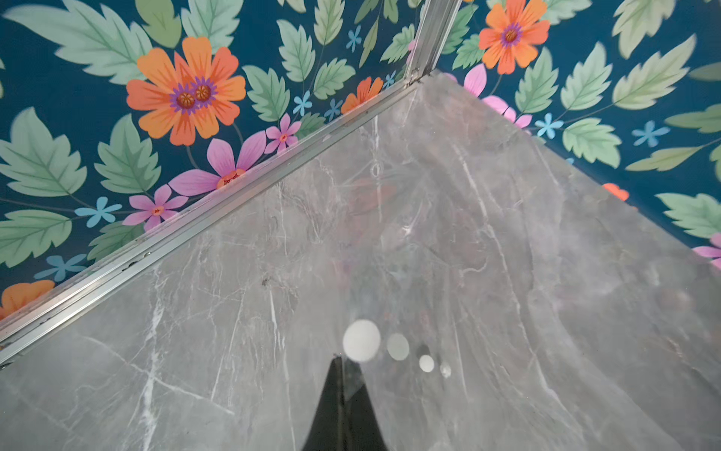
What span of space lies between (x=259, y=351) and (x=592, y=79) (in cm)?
49.8

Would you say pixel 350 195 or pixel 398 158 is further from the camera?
pixel 398 158

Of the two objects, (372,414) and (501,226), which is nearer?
(372,414)

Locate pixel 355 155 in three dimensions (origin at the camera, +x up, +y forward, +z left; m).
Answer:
(0.086, 0.327, -0.008)

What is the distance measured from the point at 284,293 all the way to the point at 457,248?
18.9 centimetres

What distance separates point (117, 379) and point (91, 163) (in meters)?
0.176

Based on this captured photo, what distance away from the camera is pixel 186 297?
0.758 feet

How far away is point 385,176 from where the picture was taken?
0.315m

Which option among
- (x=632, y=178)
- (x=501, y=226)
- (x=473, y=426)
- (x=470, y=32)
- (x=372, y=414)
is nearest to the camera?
(x=372, y=414)

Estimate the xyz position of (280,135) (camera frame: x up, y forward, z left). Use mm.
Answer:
(122, 361, 97)

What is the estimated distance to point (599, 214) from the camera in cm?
32.7

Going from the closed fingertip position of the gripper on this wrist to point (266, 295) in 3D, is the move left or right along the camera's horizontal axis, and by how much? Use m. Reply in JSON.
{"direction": "left", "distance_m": 0.077}

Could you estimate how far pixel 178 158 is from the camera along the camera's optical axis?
11.00 inches

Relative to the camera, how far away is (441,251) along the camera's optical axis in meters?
0.276

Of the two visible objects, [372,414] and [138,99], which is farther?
[138,99]

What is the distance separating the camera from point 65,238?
247mm

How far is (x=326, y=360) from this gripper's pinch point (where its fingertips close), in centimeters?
13.8

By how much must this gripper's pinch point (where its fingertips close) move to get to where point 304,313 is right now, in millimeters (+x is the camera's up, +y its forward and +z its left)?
(-25, 139, 41)

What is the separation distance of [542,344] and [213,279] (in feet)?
1.058

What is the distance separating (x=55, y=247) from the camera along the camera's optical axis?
24.6 centimetres

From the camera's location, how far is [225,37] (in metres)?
0.236

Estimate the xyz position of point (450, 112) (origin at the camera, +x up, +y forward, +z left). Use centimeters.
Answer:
(16.3, 38.4, -15.5)

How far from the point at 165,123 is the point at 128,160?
0.049 meters

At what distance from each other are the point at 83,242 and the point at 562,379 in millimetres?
487

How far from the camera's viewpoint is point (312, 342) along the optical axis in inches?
8.82

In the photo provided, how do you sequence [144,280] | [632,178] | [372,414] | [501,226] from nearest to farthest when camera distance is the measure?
[372,414] < [144,280] < [501,226] < [632,178]

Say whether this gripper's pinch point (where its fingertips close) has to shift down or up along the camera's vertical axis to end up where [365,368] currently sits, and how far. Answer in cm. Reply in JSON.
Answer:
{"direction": "down", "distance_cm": 6.5}
